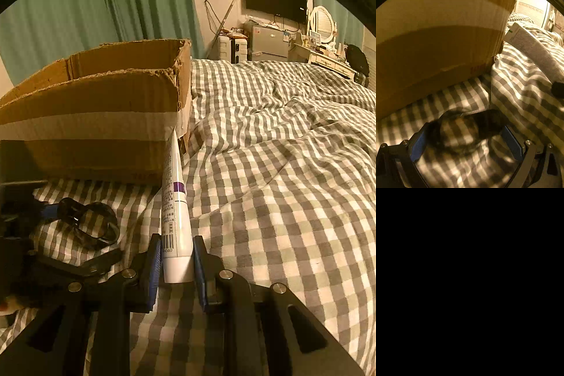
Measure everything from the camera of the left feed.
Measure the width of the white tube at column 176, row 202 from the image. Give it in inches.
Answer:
0.7 inches
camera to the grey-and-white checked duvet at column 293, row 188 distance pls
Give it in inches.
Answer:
5.3 inches
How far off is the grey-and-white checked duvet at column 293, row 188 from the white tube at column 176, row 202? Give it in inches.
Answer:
4.2 inches
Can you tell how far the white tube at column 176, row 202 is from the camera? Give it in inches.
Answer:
4.5 inches
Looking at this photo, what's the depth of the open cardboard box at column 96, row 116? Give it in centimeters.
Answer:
13.6 centimeters
